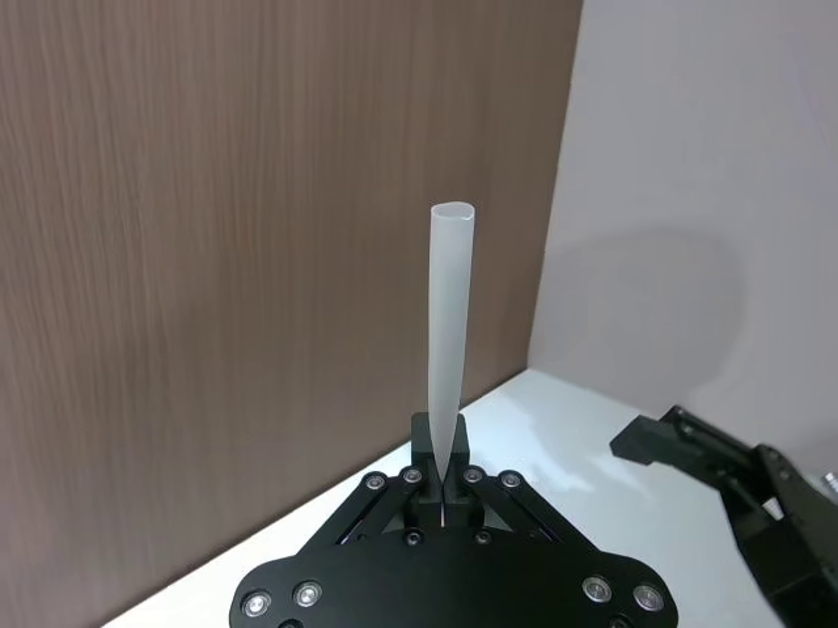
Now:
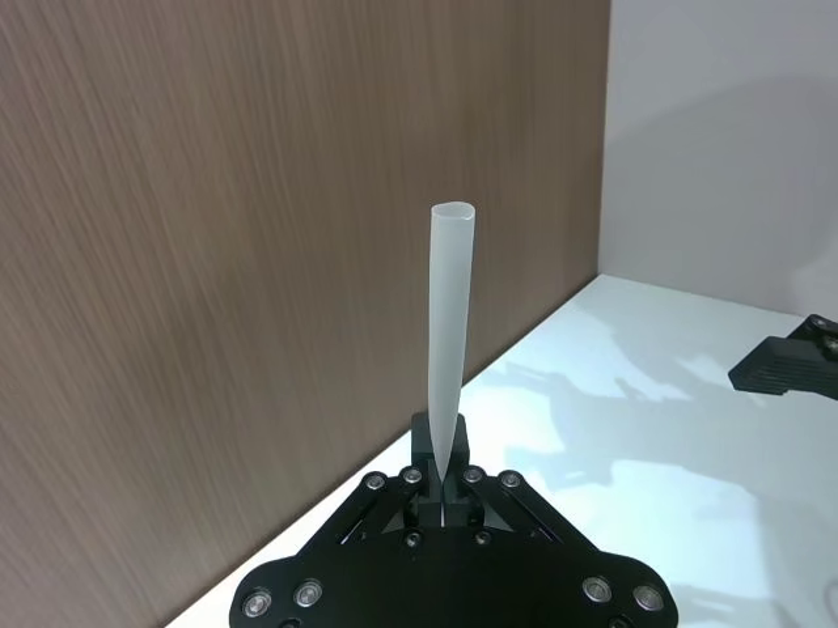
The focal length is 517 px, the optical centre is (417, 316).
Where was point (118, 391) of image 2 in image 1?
[60, 401]
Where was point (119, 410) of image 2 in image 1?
[56, 420]
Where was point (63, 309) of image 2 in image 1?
[29, 313]
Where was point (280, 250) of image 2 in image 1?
[242, 295]
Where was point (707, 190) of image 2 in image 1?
[626, 305]
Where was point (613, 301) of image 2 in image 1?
[537, 393]
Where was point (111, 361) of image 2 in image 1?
[61, 371]
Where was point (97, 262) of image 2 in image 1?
[73, 275]
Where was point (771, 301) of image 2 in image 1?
hidden
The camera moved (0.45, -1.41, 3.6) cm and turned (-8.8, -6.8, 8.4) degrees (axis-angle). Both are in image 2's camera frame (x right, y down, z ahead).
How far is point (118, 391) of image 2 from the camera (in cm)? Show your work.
Match in image 1: (60, 401)
Lens distortion: small
Without the rotation = (60, 401) rotated by (8.8, 6.8, -8.4) degrees = (159, 360)
Parallax in x = 159 − 118 = 41 px
Pixels from centre = 159 − 417 = -258 px
Depth = (focal length × move right − pixels from centre × move ahead) / parallax = (517 × 0.45 − (-258) × 3.6) / 41 = (232.65 − (-928.8)) / 41 = 1161.45 / 41 = 28.3 cm
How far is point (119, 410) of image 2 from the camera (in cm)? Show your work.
Match in image 1: (56, 420)
Lens distortion: small
Without the rotation = (56, 420) rotated by (8.8, 6.8, -8.4) degrees = (159, 378)
Parallax in x = 159 − 119 = 40 px
Pixels from centre = 159 − 417 = -258 px
Depth = (focal length × move right − pixels from centre × move ahead) / parallax = (517 × 0.45 − (-258) × 3.6) / 40 = (232.65 − (-928.8)) / 40 = 1161.45 / 40 = 29.0 cm
